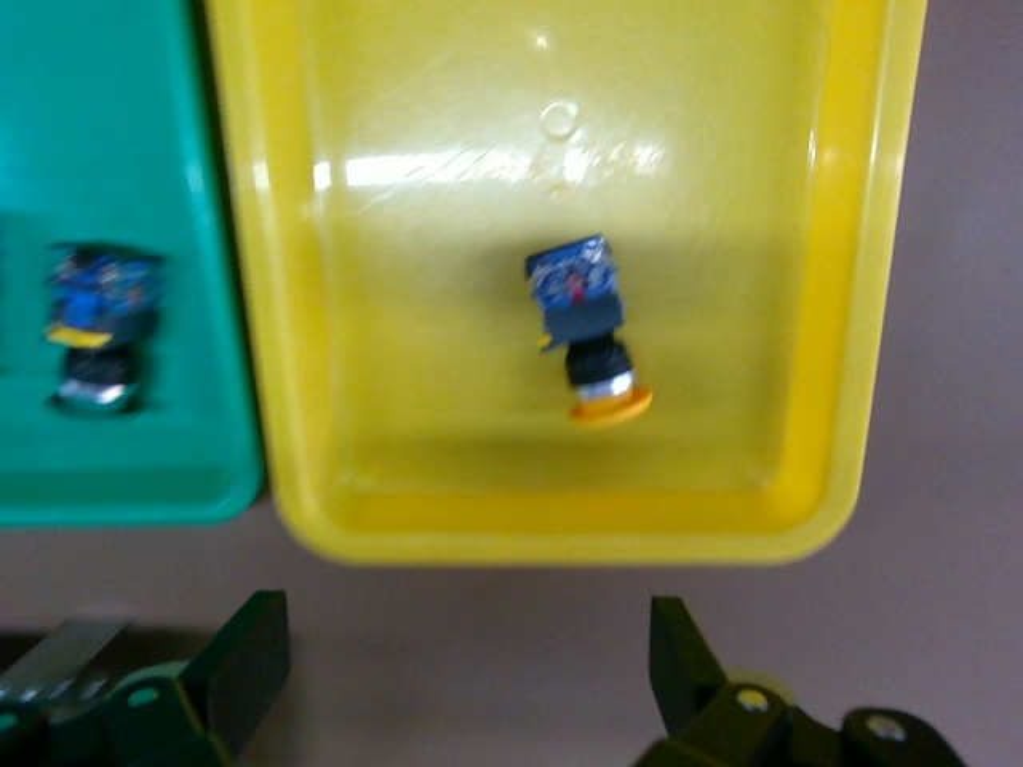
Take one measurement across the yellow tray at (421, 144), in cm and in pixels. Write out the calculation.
Actual size ~ 26.5 cm
Opposite edges: (245, 281), (884, 281)
Apparent size = 884 - 245 = 639 px
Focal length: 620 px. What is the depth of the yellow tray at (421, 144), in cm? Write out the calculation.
Distance = focal length * actual size / apparent size = 620 * 26.5 / 639 = 25.7 cm
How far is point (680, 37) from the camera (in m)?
0.254
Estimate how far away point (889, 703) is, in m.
0.336
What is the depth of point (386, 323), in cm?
29.1
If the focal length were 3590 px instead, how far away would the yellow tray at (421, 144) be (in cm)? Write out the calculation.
Distance = focal length * actual size / apparent size = 3590 * 26.5 / 639 = 148.9 cm
